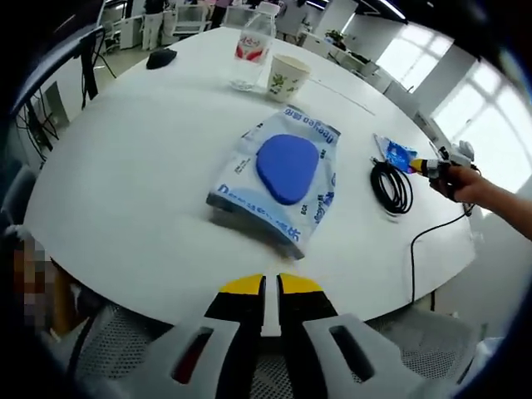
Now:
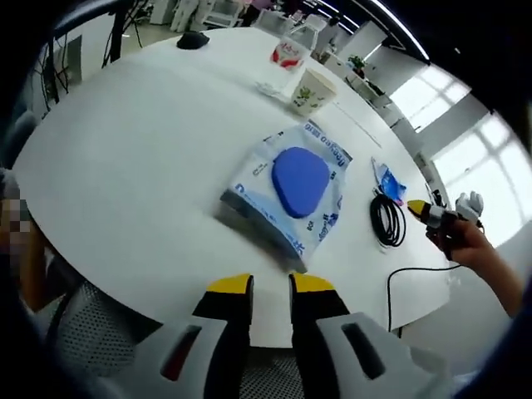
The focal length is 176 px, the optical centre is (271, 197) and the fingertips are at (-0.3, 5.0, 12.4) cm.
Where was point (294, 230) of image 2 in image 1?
[287, 217]
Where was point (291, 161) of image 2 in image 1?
[274, 150]
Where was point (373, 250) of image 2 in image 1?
[381, 221]
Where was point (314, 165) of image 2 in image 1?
[301, 148]
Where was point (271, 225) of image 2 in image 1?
[259, 218]
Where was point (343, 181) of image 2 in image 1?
[334, 157]
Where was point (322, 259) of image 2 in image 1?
[323, 241]
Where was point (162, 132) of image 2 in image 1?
[147, 154]
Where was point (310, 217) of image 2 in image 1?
[303, 201]
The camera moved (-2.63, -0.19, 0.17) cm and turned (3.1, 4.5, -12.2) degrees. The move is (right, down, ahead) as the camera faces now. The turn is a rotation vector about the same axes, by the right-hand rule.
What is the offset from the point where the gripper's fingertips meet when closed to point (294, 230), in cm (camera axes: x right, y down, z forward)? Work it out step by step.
In image 1: (287, 217)
Lens distortion: small
Corrected for the turn = (287, 217) rotated by (-3.1, -4.5, 12.2) degrees = (268, 228)
Shift in x = 268 - 294 = -26 px
Pixels from centre = 268 - 271 = -3 px
Depth = (focal length * move right - pixels from centre * move ahead) / shift = (176 * (-2.63) - (-3) * 0.17) / (-26) = (-462.88 - (-0.51)) / (-26) = -462.37 / (-26) = 17.8 cm
Right of the camera = (x - centre x) * depth / focal length = (294 - 271) * 17.8 / 176 = 2.3 cm
Down from the camera = (y - centre y) * depth / focal length = (230 - 197) * 17.8 / 176 = 3.3 cm
From the fingertips = (right, down, depth) - fingertips = (2.3, 3.3, 17.8) - (-0.3, 5.0, 12.4) = (2.6, -1.7, 5.4) cm
Between the fingers? no
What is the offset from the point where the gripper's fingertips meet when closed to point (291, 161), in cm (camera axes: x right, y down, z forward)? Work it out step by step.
In image 1: (274, 150)
Lens distortion: small
Corrected for the turn = (274, 150) rotated by (-3.1, -4.5, 12.2) degrees = (269, 160)
Shift in x = 269 - 291 = -22 px
Pixels from centre = 269 - 271 = -2 px
Depth = (focal length * move right - pixels from centre * move ahead) / shift = (176 * (-2.63) - (-2) * 0.17) / (-22) = (-462.88 - (-0.34)) / (-22) = -462.54 / (-22) = 21.0 cm
Right of the camera ~ 2.5 cm
Down from the camera ~ -4.4 cm
From the fingertips = (right, down, depth) - fingertips = (2.5, -4.4, 21.0) - (-0.3, 5.0, 12.4) = (2.8, -9.4, 8.6) cm
Between the fingers? no
